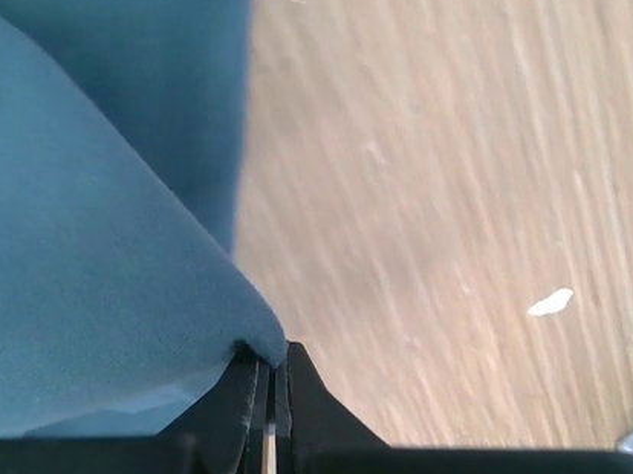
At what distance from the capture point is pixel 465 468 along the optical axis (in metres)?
0.033

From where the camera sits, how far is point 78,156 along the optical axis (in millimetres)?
190

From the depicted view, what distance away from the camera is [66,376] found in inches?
7.58

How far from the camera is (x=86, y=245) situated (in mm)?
188

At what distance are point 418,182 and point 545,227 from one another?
0.086m

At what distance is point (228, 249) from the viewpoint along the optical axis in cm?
26.7

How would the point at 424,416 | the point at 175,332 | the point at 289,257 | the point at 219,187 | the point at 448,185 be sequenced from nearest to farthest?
the point at 175,332 < the point at 219,187 < the point at 289,257 < the point at 448,185 < the point at 424,416

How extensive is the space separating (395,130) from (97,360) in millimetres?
171

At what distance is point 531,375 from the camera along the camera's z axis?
356 mm

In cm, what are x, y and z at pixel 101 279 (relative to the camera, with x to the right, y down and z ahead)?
(-6.9, 1.3, 18.7)

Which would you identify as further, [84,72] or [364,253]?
[364,253]

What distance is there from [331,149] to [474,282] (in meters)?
0.112

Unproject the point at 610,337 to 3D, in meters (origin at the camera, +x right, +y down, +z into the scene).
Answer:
(0.181, 0.062, 0.374)

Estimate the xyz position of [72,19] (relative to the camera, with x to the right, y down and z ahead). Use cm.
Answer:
(-9.0, -8.0, 22.2)

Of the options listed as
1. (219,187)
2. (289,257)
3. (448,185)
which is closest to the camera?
(219,187)

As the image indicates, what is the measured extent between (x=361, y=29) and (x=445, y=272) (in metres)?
0.128

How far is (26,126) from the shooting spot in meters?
0.193

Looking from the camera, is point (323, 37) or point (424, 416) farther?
point (424, 416)

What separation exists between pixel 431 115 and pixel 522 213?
0.257 ft

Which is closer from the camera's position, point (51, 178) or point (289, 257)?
point (51, 178)

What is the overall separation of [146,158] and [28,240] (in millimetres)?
66

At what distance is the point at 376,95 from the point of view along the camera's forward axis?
0.280 m

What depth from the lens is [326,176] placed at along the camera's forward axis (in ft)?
0.915
